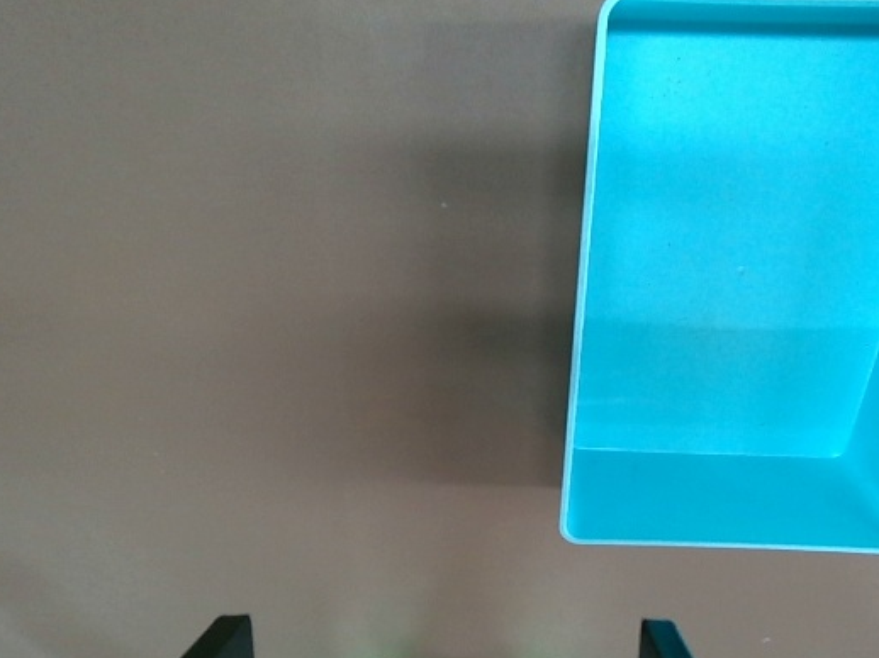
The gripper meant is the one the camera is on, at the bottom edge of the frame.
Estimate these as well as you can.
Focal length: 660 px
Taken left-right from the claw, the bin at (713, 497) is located 6.8 inches right.
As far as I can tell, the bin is 18.8 inches from the camera.
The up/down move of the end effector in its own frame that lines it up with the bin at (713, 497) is 1.9 inches down.
